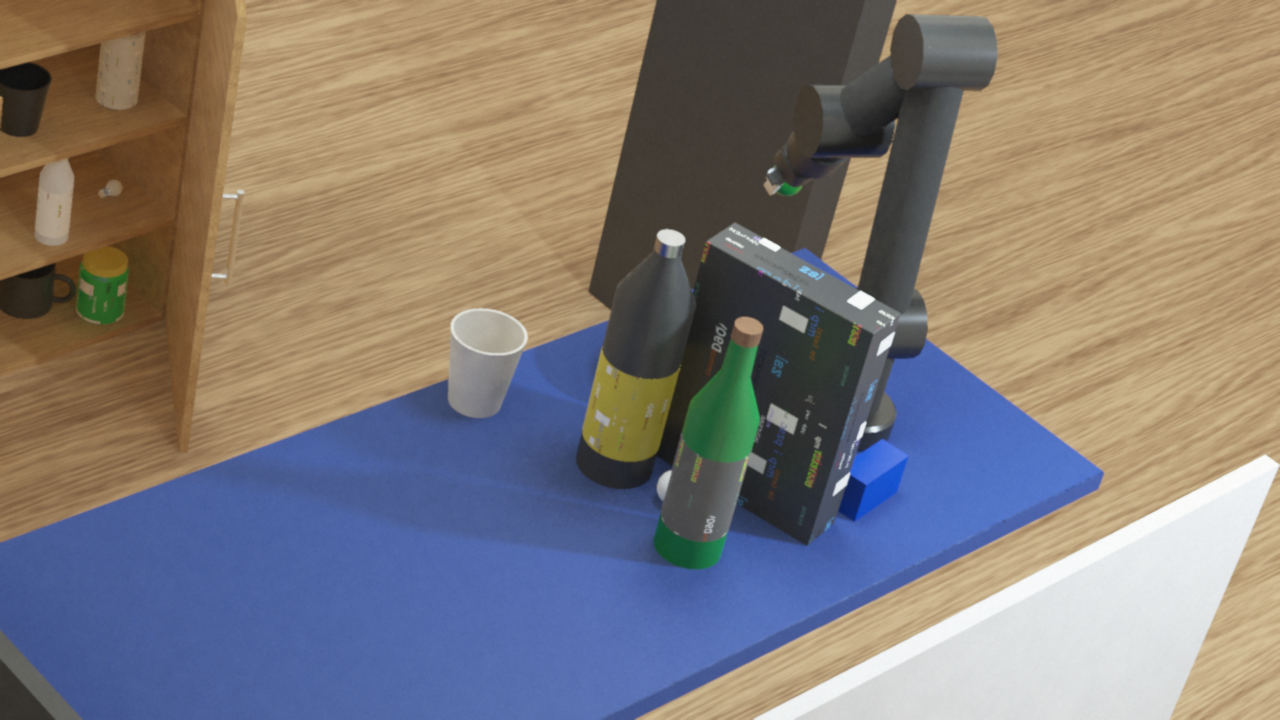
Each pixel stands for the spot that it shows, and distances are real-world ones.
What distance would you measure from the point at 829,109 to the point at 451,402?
1.769ft

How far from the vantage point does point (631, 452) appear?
303.2 centimetres

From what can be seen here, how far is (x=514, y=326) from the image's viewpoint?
311.0 cm

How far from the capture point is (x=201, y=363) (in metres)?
4.524

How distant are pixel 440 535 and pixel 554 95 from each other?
2616 mm

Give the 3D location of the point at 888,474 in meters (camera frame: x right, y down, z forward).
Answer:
(0.281, 0.129, 3.108)

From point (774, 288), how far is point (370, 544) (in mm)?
507

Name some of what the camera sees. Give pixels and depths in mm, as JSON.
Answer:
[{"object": "box", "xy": [790, 374], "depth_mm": 2964}, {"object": "bottle", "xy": [638, 369], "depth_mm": 2965}]

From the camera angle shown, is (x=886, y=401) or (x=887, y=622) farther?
(x=887, y=622)

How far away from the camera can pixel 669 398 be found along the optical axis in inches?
118.75

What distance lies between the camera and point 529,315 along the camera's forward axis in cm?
482.5

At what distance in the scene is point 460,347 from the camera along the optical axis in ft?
10.027

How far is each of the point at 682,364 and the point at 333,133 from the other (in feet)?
7.409

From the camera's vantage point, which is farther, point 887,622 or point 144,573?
point 887,622

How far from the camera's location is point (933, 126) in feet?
9.861

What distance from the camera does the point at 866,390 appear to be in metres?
2.952

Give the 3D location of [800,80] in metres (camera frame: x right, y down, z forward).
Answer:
(0.256, -0.445, 4.378)

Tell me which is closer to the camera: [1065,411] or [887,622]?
[887,622]
